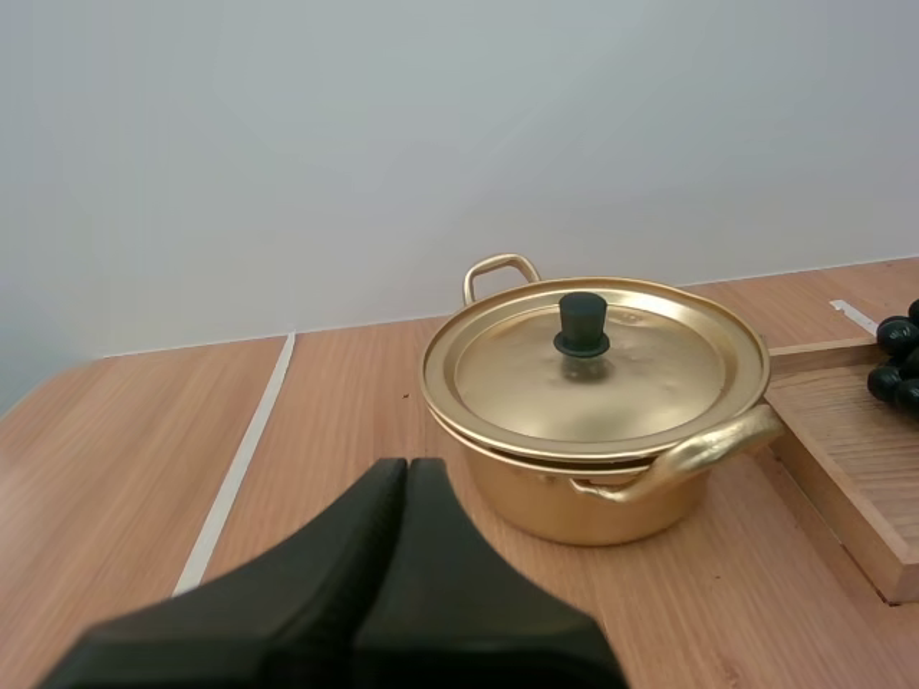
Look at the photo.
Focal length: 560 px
If the gold lid were dragged vertically to the bottom of the photo, would the bottom-right quarter contain it? Answer: Yes
If this photo were cut into a left photo and a right photo, which one, left or right, would the gold lid mostly fit into? Answer: Right
